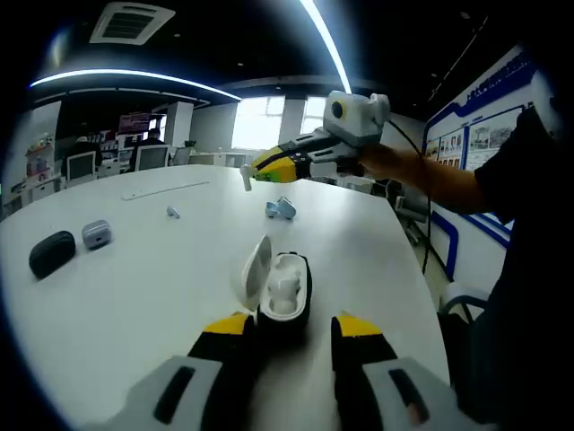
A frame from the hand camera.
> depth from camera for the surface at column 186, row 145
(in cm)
Approx. 365.3 cm.
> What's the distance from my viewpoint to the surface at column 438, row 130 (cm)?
Approx. 244.7 cm.
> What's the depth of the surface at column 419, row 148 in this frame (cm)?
Approx. 355.9 cm.
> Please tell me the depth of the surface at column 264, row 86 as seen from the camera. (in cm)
Approx. 396.1 cm.
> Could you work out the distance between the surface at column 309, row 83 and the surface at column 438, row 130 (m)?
Approx. 3.010 m.
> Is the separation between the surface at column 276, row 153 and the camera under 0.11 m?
Nope.
